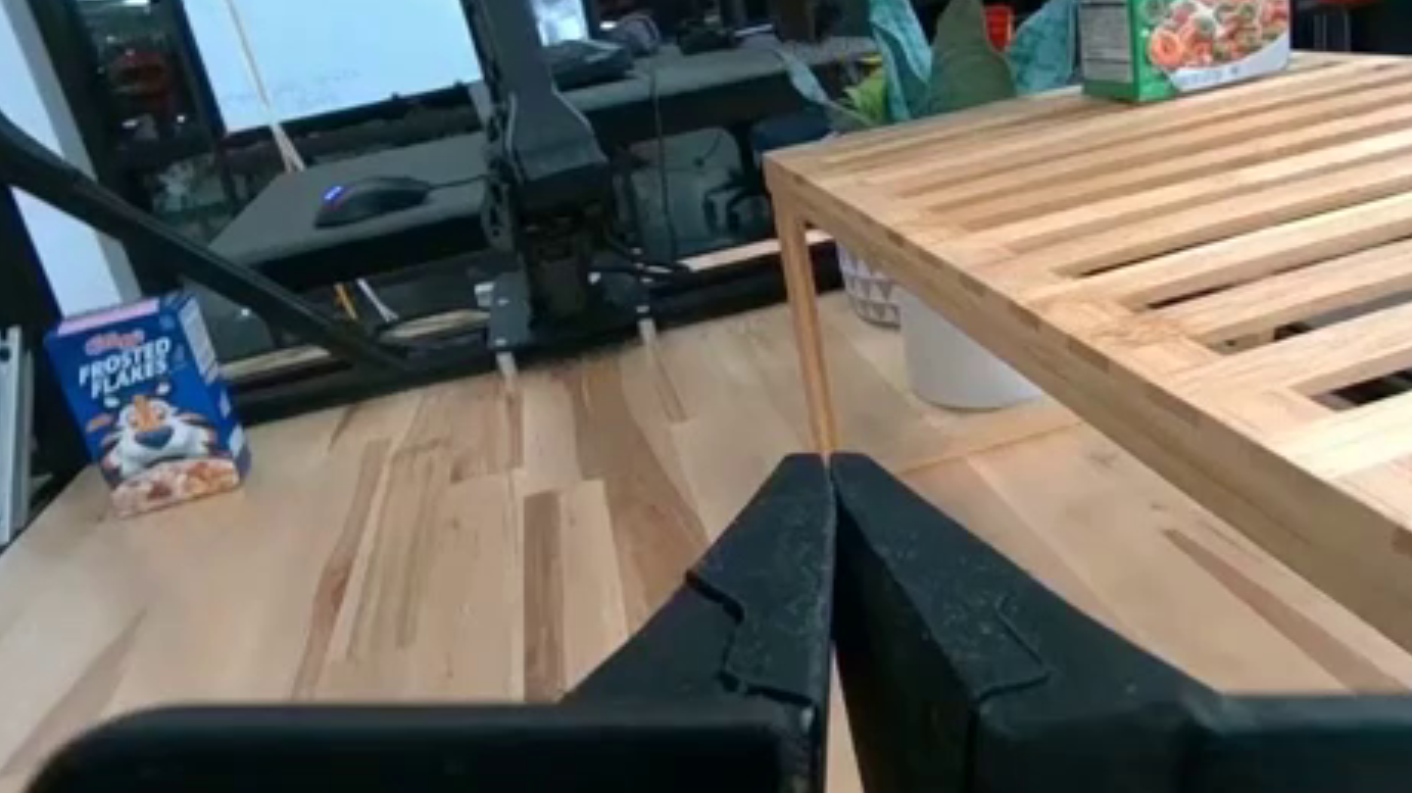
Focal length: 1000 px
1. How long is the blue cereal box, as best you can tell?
12.4 centimetres
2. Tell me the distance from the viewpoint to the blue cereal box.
58.5 centimetres
